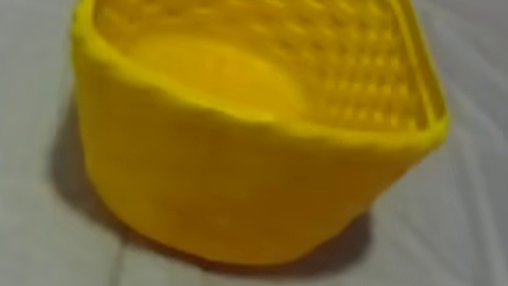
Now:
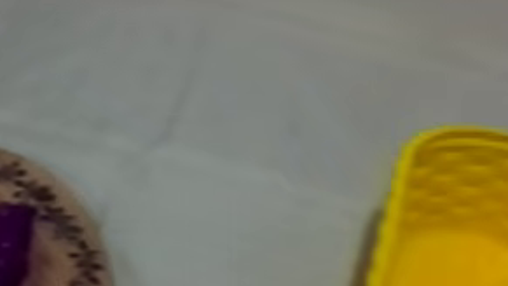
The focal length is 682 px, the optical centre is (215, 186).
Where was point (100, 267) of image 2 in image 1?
out of view
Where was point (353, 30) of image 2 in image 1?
out of view
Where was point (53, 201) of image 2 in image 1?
out of view
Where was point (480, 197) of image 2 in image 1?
out of view
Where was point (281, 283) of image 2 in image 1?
[2, 71]
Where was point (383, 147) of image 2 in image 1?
out of view
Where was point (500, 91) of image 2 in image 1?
out of view
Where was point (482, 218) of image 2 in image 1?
[226, 21]
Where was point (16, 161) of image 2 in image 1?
out of view
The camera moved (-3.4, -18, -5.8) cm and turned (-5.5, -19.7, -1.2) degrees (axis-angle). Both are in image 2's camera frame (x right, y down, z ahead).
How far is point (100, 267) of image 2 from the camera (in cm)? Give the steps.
Match in image 1: out of view, so can't triangulate
Depth: about 46.3 cm
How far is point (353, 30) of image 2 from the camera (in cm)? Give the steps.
Match in image 1: out of view, so can't triangulate
Depth: about 62.3 cm
